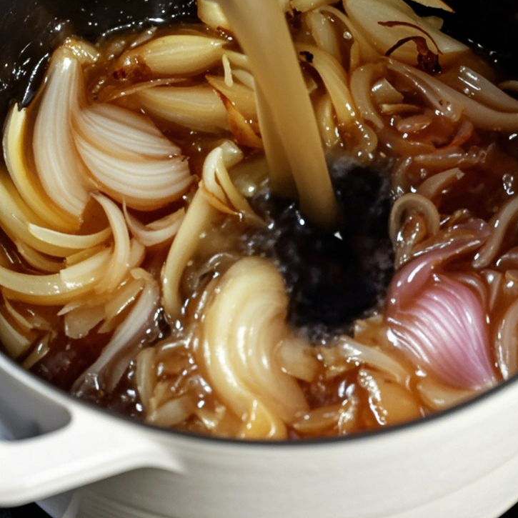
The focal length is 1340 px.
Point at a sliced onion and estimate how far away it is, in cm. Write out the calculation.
Location: (59, 133)
Edges: (59, 46), (64, 211)
Span in the image = √((64 − 59)² + (211 − 46)²) = 165 px
True span ≈ 5.5 cm
Depth = focal length × true span / span in the image = 1340 × 5.5 / 165 = 44.7 cm
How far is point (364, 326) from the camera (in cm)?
40.9
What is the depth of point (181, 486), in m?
0.32
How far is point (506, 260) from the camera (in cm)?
42.8
